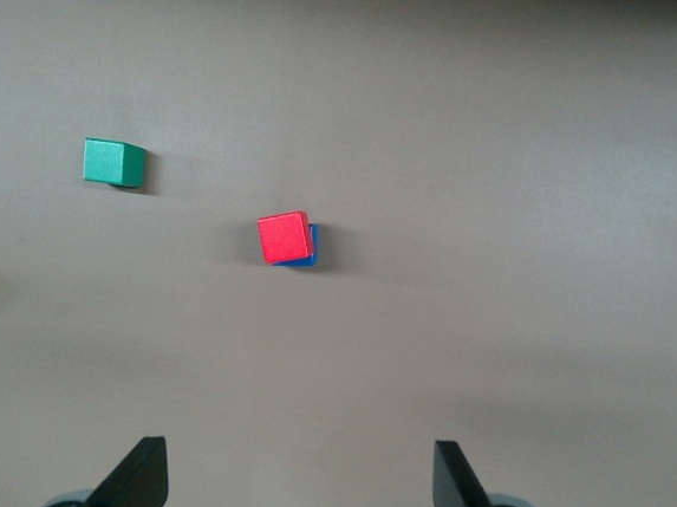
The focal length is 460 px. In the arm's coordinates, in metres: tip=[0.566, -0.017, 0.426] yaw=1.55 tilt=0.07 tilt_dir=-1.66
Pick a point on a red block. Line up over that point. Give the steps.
Red block: pixel (282, 233)
Where the gripper would land: (347, 294)
Error right in the image ~ -0.064 m
Error up in the image ~ 0.079 m
Image right, in the arm's axes = (cos(yaw), sin(yaw)) = (cos(1.55), sin(1.55)) = (0.021, 1.000)
Image up, in the arm's axes = (-sin(yaw), cos(yaw)) = (-1.000, 0.021)
Move = error right * image right + error up * image up = -0.064 * (0.021, 1.000) + 0.079 * (-1.000, 0.021) = (-0.080, -0.062) m
Target = tip + move = (0.566, -0.017) + (-0.080, -0.062) = (0.486, -0.079) m
Distance to move = sqrt((-0.080)**2 + (-0.062)**2) = 0.101 m
Lined up before moving (within 0.02 m)? 0.101 >= 0.02, so no
